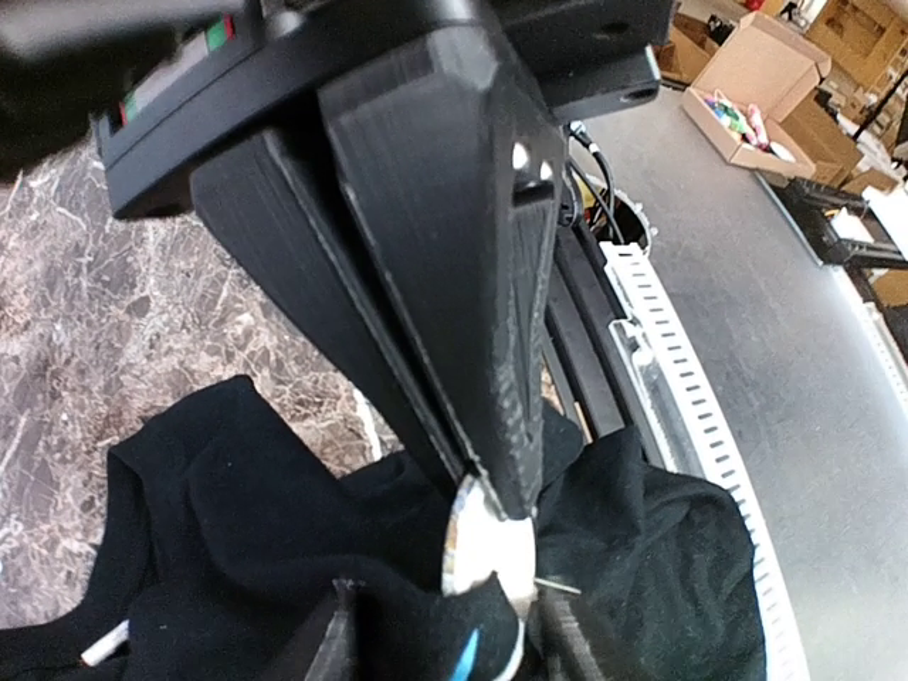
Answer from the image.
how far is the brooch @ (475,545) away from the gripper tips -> Roughly 2.4 centimetres.
